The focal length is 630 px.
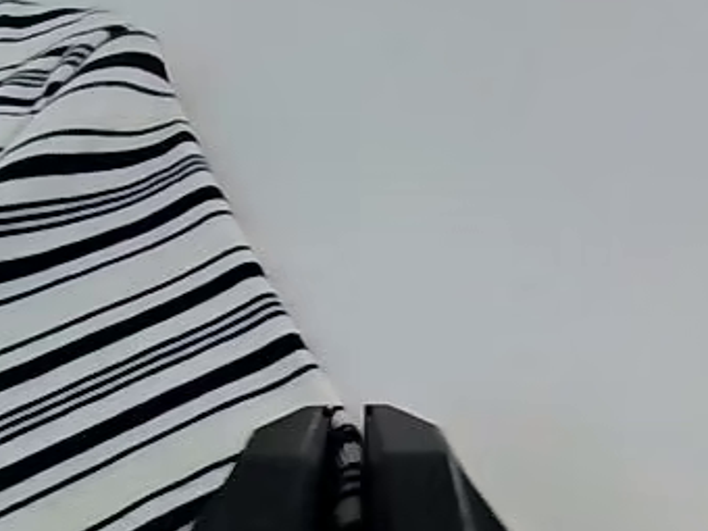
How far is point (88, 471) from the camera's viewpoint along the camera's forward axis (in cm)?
10.0

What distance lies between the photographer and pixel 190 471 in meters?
0.10

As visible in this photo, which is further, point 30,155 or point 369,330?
point 30,155

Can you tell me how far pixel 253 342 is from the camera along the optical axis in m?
0.11

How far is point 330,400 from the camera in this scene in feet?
0.32

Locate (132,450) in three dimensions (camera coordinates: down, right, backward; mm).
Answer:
(31, -37, -103)

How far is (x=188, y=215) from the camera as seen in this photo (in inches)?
5.26

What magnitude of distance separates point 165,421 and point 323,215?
4.8cm

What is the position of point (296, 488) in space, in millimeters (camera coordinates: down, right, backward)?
(25, -7, -68)

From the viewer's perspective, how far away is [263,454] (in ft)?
0.26

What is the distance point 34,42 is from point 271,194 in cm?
9.3

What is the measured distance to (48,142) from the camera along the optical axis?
5.87 inches

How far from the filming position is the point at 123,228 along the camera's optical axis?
0.13 m

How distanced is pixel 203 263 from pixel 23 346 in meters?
0.04

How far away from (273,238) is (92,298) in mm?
37

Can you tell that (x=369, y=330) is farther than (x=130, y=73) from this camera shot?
No

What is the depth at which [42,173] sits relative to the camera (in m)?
0.14

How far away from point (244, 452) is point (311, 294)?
3.9 centimetres

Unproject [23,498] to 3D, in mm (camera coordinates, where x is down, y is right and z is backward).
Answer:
(37, -52, -96)
